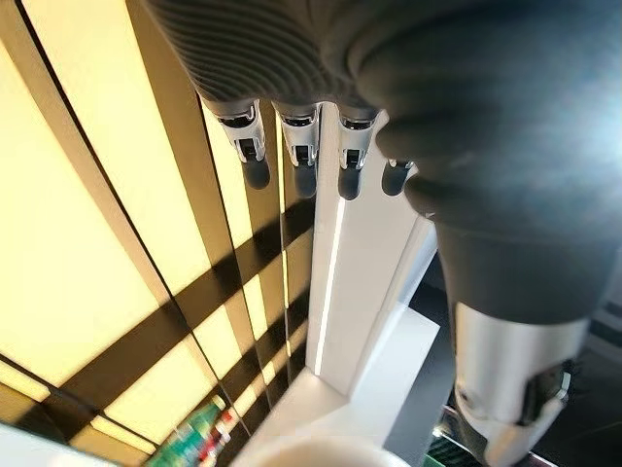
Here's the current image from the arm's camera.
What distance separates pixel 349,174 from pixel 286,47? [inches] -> 4.1
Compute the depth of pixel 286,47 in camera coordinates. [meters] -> 0.056
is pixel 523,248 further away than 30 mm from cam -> yes
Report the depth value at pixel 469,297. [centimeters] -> 6.0
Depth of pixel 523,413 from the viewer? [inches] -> 2.6
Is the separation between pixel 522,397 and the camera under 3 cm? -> no
